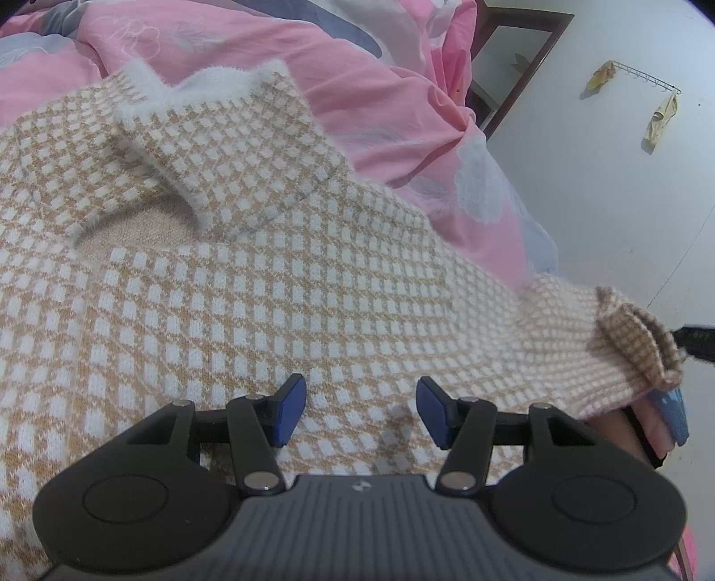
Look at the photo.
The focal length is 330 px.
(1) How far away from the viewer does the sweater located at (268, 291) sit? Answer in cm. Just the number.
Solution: 16.4
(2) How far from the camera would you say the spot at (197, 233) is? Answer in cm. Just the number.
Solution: 15.9
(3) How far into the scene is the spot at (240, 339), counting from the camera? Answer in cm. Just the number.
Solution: 14.1
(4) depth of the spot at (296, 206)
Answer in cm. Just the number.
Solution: 18.7
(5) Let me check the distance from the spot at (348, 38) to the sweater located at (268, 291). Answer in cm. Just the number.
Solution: 31.4
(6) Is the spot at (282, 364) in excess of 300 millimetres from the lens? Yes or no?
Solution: no
